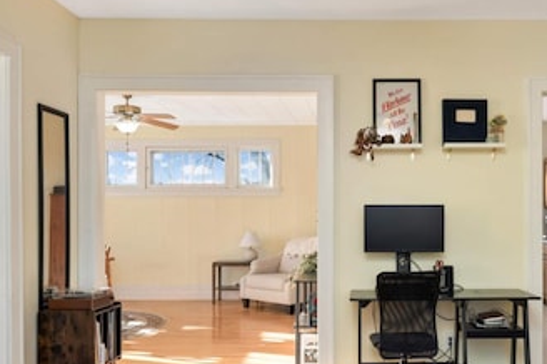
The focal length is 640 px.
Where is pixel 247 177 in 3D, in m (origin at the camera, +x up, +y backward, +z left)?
(0.05, -10.01, 0.37)

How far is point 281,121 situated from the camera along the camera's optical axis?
9.59 meters

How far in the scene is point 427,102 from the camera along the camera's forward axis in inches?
182

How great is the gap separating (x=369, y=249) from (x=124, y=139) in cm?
649

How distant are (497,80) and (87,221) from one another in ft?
10.3

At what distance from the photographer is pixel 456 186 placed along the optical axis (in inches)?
180

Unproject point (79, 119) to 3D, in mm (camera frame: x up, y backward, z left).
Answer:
(439, -4964, 1376)

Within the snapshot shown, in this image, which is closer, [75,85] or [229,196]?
[75,85]

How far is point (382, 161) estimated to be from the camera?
4.64 m

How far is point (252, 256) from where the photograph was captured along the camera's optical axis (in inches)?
380

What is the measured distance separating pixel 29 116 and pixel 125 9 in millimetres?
1039

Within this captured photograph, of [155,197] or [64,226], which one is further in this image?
[155,197]

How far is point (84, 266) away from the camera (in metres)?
4.92

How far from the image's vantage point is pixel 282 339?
6.60m

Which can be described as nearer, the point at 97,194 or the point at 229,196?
the point at 97,194

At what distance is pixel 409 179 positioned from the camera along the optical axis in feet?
15.1

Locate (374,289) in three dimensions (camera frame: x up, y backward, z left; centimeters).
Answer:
(-78, -456, -73)

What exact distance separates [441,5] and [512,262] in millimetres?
1882

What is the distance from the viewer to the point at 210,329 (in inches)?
286

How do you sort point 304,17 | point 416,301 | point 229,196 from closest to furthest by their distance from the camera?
point 416,301 → point 304,17 → point 229,196

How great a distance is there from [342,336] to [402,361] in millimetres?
575

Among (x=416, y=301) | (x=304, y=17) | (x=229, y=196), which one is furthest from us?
(x=229, y=196)

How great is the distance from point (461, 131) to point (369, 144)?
2.20 ft
